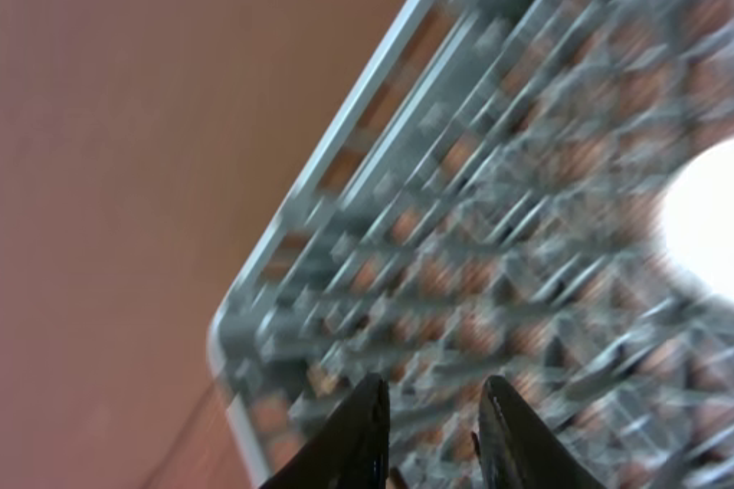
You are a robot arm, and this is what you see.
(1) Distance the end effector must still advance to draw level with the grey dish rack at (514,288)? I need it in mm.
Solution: 200 millimeters
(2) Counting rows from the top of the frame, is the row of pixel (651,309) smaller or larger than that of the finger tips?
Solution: smaller
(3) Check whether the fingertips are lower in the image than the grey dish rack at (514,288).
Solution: yes
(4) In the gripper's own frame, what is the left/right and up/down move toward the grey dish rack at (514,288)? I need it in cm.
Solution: 5.5 centimeters to the right and 9.7 centimeters down
